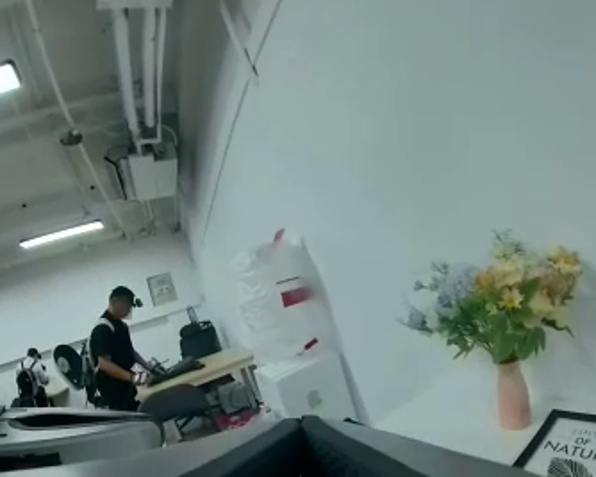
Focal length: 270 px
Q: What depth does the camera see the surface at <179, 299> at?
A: 4528 mm.
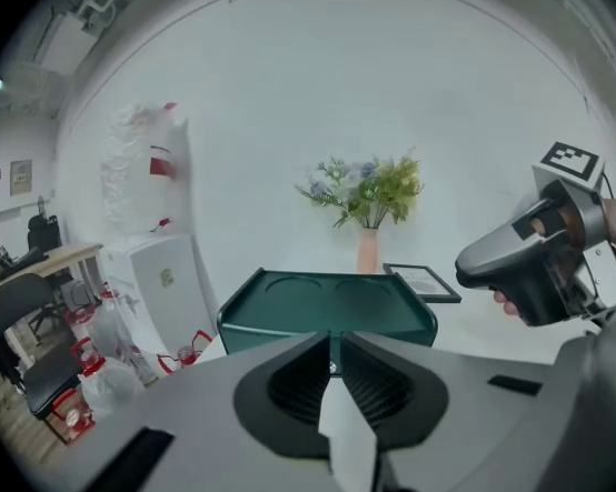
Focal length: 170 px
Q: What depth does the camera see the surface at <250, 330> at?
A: 164 mm.
